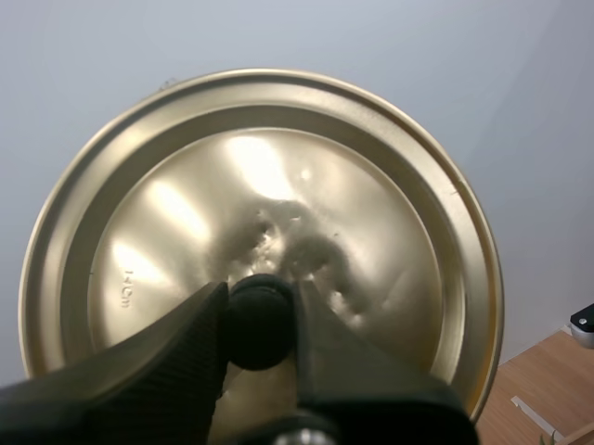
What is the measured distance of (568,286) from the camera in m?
0.605

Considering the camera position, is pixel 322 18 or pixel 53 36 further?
pixel 322 18

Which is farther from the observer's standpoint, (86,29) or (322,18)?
(322,18)

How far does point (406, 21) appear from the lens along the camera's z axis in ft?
1.400

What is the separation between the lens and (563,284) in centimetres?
60.1

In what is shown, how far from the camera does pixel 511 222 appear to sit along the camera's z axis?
54.0cm

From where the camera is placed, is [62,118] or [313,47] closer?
[62,118]

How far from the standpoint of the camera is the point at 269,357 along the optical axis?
11.0 cm

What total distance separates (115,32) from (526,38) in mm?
500

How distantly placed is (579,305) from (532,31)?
1.517 ft

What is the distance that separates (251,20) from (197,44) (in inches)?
2.47

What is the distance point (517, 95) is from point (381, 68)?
0.208 m

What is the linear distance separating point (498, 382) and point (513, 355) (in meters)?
0.063

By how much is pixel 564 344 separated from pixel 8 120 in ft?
2.694

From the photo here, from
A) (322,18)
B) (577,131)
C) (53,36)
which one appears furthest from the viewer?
(577,131)

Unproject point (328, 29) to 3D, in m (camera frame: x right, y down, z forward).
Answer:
(0.028, -0.218, 0.406)

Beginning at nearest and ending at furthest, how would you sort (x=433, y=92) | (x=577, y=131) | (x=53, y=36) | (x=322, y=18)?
1. (x=53, y=36)
2. (x=322, y=18)
3. (x=433, y=92)
4. (x=577, y=131)

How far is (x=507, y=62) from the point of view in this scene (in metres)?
0.474

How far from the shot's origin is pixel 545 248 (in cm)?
57.1

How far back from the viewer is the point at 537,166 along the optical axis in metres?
0.529

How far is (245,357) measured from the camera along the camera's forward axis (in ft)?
0.361

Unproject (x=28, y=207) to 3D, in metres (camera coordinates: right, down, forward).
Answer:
(-0.286, -0.015, 0.371)

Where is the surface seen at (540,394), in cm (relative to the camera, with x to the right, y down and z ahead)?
(35.7, 26.1, 53.8)
